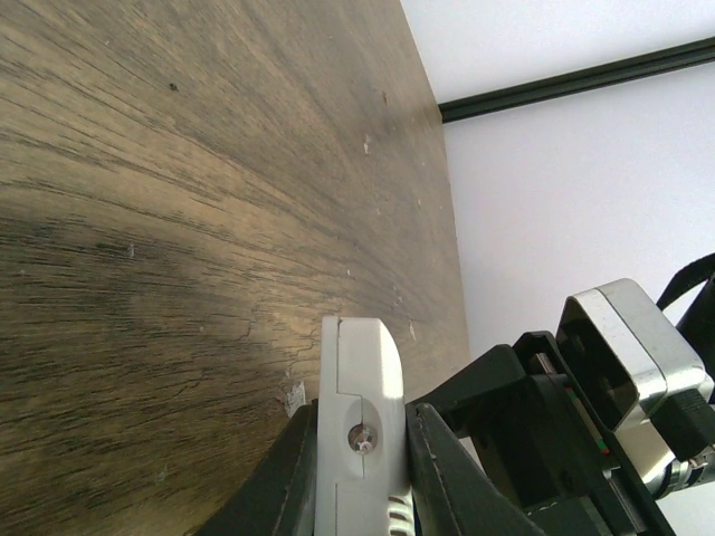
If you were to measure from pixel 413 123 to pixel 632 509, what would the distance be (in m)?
0.43

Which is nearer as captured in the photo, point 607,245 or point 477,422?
point 477,422

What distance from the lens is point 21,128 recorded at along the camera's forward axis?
78 millimetres

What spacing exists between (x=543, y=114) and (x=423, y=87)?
0.29 metres

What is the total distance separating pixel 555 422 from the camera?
0.18 meters

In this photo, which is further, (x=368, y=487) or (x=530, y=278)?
(x=530, y=278)

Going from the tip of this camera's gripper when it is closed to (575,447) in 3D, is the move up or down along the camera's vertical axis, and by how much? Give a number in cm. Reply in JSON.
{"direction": "down", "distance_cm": 3.7}

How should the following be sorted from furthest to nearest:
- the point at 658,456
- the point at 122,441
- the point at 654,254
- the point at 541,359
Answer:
the point at 654,254
the point at 541,359
the point at 658,456
the point at 122,441

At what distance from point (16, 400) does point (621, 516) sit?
0.19m

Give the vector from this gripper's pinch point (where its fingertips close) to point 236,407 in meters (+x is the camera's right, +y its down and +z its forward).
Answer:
(-0.037, 0.004, 0.031)

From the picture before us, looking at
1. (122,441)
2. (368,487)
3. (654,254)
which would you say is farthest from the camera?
(654,254)

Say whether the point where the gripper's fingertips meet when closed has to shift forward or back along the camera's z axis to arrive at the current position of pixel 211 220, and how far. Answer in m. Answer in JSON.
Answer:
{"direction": "forward", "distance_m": 0.032}

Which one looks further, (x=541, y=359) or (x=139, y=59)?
(x=541, y=359)

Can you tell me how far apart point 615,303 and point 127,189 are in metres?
0.15

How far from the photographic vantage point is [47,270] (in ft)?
0.26

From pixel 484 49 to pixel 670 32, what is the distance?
304 mm

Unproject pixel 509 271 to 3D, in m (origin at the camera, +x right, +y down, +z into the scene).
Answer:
(0.261, 0.000, 0.771)

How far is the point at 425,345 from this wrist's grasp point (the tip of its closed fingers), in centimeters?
30.9

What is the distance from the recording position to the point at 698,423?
131mm

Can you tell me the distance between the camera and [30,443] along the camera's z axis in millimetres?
73

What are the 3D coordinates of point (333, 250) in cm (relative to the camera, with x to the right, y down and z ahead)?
(-1.4, -1.0, 21.6)

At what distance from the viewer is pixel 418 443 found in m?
0.07

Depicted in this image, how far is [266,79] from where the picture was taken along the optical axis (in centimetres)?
17.2

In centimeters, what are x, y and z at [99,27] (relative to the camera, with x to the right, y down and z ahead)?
(-5.9, -5.5, 9.7)

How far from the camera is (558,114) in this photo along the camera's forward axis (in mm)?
791

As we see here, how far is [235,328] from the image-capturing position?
0.428ft

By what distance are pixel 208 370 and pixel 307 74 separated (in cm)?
15.8
